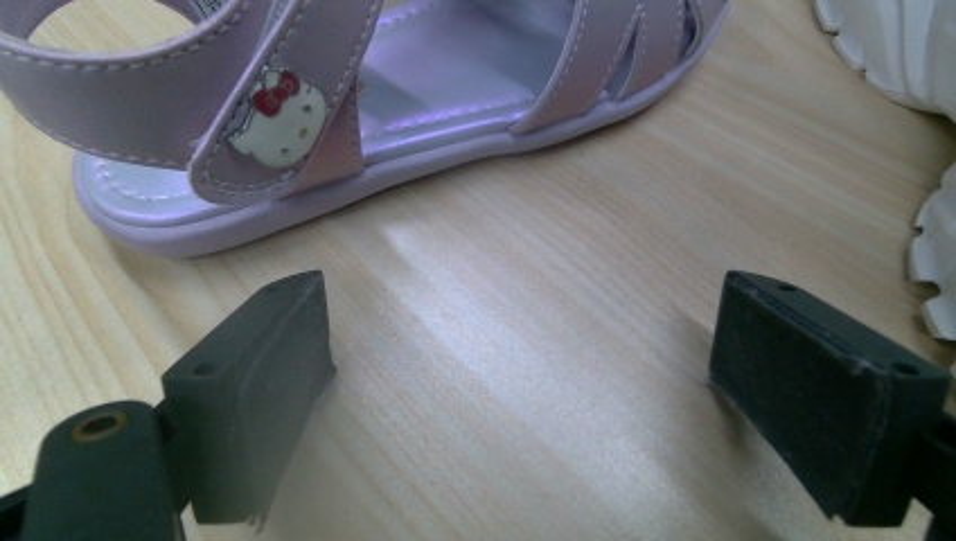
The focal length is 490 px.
| the cat badge @ (276,118) width across (centimetres) | 1.1 |
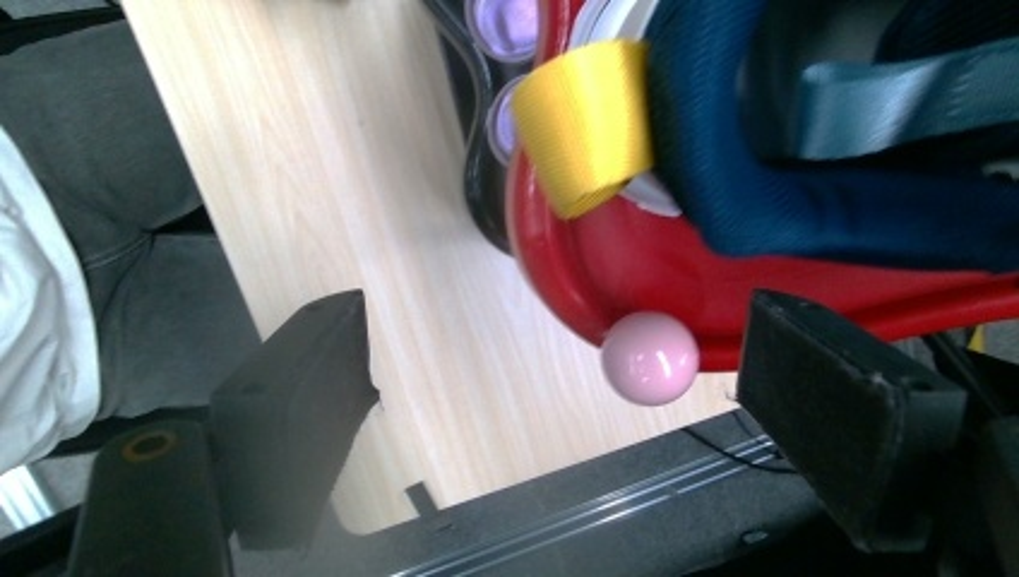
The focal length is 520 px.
| the pink ball knob @ (650,357) width across (centimetres) | 3.0 |
